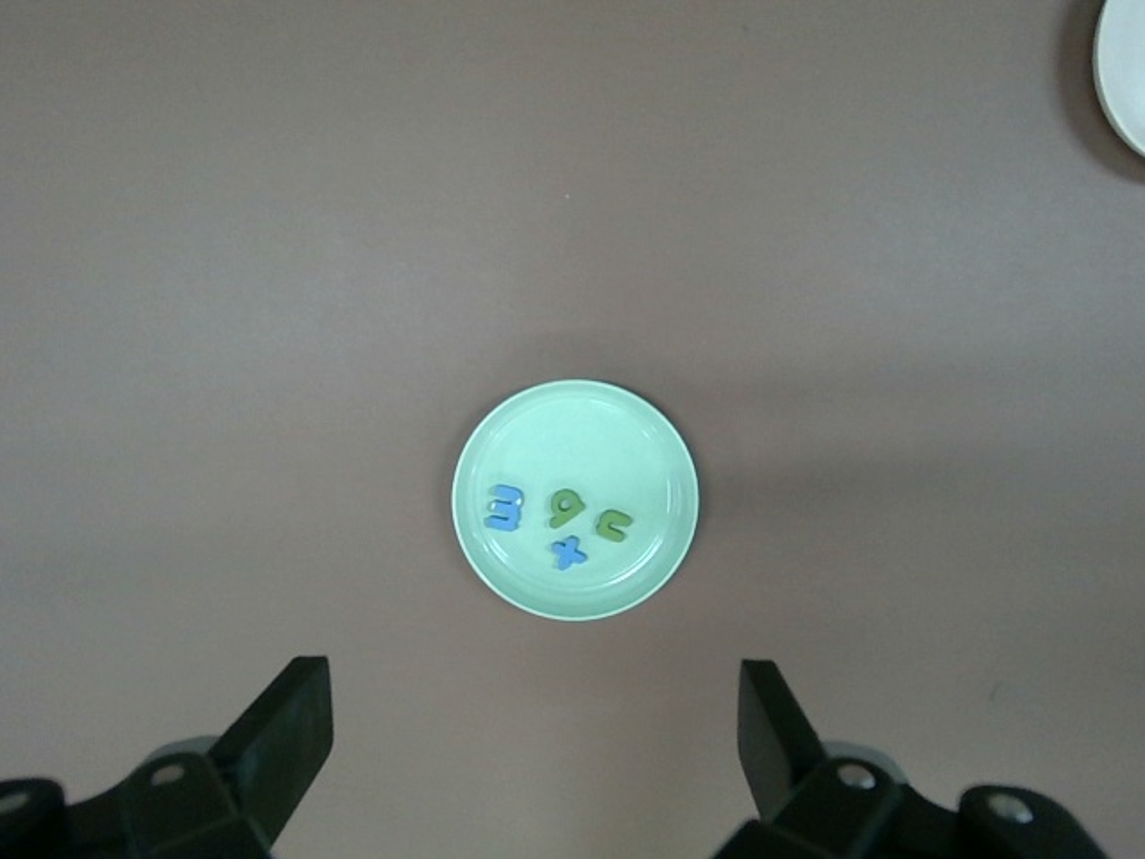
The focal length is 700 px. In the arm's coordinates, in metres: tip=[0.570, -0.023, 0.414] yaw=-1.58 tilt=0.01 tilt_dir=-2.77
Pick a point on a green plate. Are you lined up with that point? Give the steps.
Green plate: pixel (575, 482)
Going straight down, the gripper lands at: (563, 461)
Offset right in the image ≈ 0.009 m
Offset up in the image ≈ -0.018 m
Image right, in the arm's axes = (cos(yaw), sin(yaw)) = (cos(-1.58), sin(-1.58)) = (-0.009, -1.000)
Image up, in the arm's axes = (-sin(yaw), cos(yaw)) = (1.000, -0.009)
Move = offset right * image right + offset up * image up = 0.009 * (-0.009, -1.000) + (-0.018) * (1.000, -0.009) = (-0.018, -0.009) m
New position = tip + move = (0.570, -0.023) + (-0.018, -0.009) = (0.552, -0.032) m
Length of the move = sqrt((-0.018)^2 + (-0.009)^2) = 0.02012 m
Lined up (within 0.02 m)? 0.02012 >= 0.02, so no
